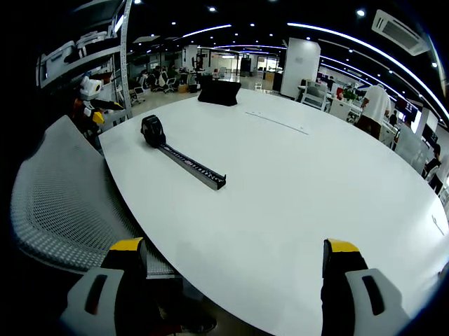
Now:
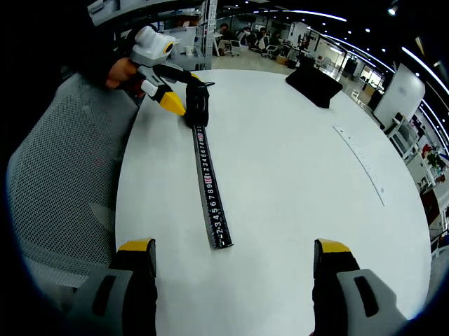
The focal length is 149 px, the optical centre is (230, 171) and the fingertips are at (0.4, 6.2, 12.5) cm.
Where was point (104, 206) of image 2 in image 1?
[116, 215]
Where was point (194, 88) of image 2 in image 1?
[146, 120]
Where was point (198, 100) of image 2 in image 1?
[152, 128]
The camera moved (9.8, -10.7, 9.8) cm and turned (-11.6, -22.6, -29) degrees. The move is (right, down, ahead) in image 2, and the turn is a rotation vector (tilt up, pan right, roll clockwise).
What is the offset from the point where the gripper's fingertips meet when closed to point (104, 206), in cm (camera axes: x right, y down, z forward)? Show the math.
In image 1: (116, 215)
Lens distortion: too large to triangulate
Estimated depth ≈ 18.5 cm
Right of the camera ≈ -21.8 cm
Down from the camera ≈ 6.1 cm
From the fingertips = (right, down, depth) - fingertips = (-21.8, 6.1, 18.5) - (0.4, 6.2, 12.5) = (-22.2, -0.1, 6.0) cm
Between the fingers? no
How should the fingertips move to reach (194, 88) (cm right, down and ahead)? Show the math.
In image 1: (146, 120)
Lens distortion: too large to triangulate
Estimated depth ≈ 25.2 cm
Right of the camera ≈ -7.0 cm
Down from the camera ≈ -16.3 cm
From the fingertips = (right, down, depth) - fingertips = (-7.0, -16.3, 25.2) - (0.4, 6.2, 12.5) = (-7.4, -22.5, 12.7) cm
Between the fingers? no
